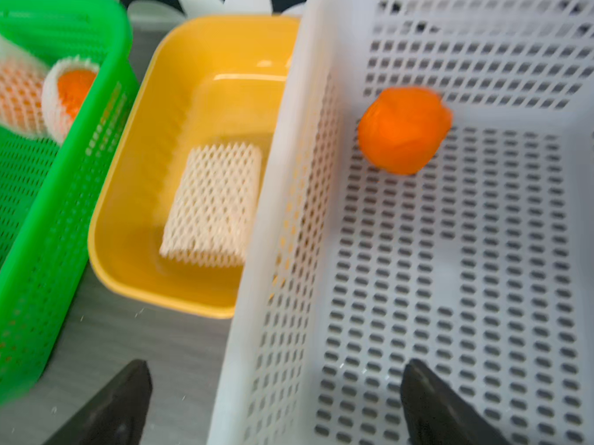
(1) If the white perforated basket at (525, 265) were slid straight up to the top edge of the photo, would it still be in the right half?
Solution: yes
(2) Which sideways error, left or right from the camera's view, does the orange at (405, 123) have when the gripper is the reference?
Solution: right
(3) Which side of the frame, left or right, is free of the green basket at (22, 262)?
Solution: right
